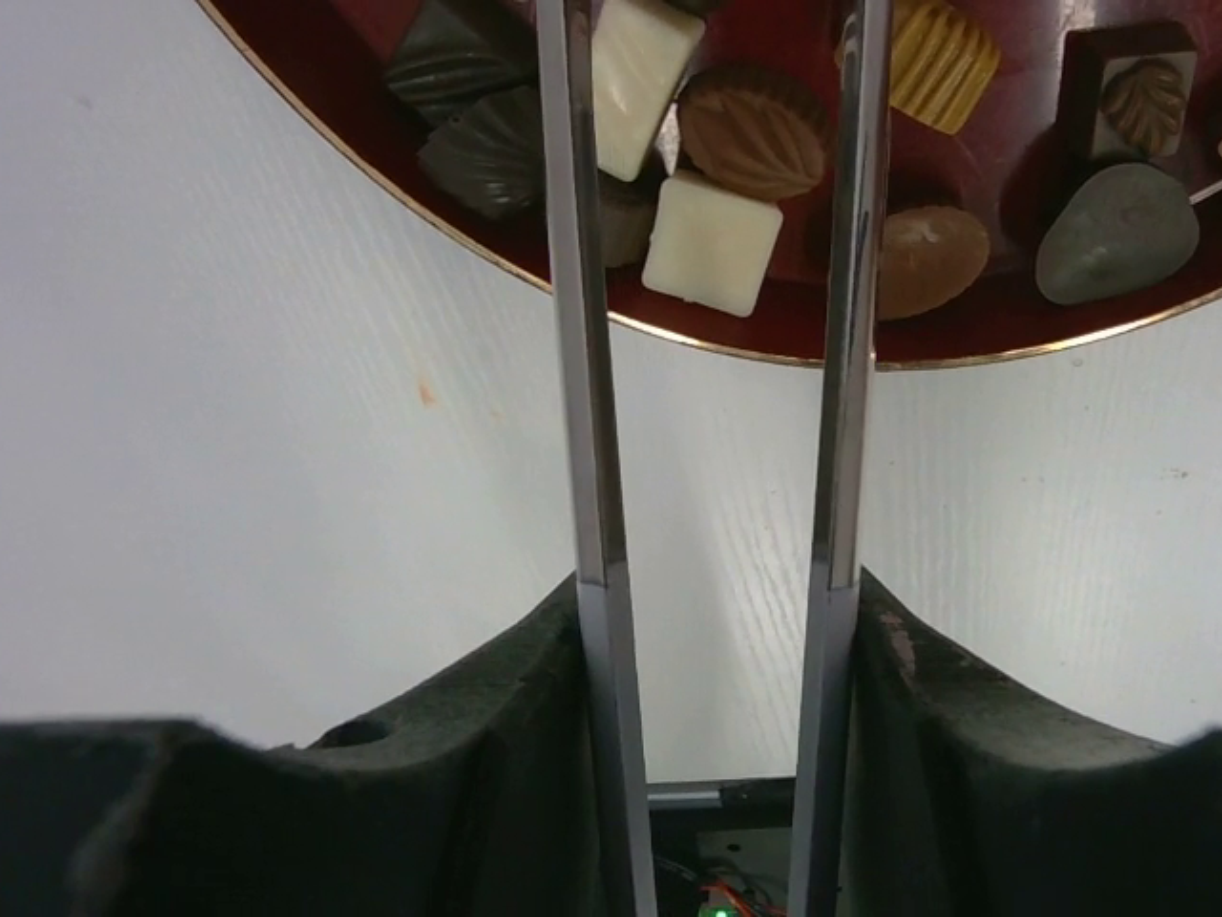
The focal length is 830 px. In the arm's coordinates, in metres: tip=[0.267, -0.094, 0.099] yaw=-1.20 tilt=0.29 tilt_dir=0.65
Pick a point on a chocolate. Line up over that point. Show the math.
Chocolate: pixel (757, 134)
Going straight down, the gripper lands at: (750, 340)
Offset right in the image ≈ 0.002 m
Offset up in the image ≈ 0.058 m
Image right, in the arm's axes = (cos(yaw), sin(yaw)) = (cos(-1.20), sin(-1.20)) = (0.362, -0.932)
Image up, in the arm's axes = (-sin(yaw), cos(yaw)) = (0.932, 0.362)
Move = offset right * image right + offset up * image up = 0.002 * (0.362, -0.932) + 0.058 * (0.932, 0.362) = (0.055, 0.019) m
Target = tip + move = (0.267, -0.094) + (0.055, 0.019) = (0.322, -0.075) m
Length of the move = sqrt(0.055^2 + 0.019^2) = 0.058 m
Lined up before moving (within 0.02 m)? 0.058 >= 0.02, so no
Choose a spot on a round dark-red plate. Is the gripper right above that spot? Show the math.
Round dark-red plate: pixel (317, 42)
Going straight down, the gripper lands at: (750, 340)
Offset right in the image ≈ -0.090 m
Offset up in the image ≈ 0.075 m
Image right, in the arm's axes = (cos(yaw), sin(yaw)) = (cos(-1.20), sin(-1.20)) = (0.362, -0.932)
Image up, in the arm's axes = (-sin(yaw), cos(yaw)) = (0.932, 0.362)
Move = offset right * image right + offset up * image up = -0.090 * (0.362, -0.932) + 0.075 * (0.932, 0.362) = (0.037, 0.111) m
Target = tip + move = (0.267, -0.094) + (0.037, 0.111) = (0.304, 0.017) m
Length of the move = sqrt(0.037^2 + 0.111^2) = 0.117 m
Lined up (within 0.02 m)? 0.117 >= 0.02, so no
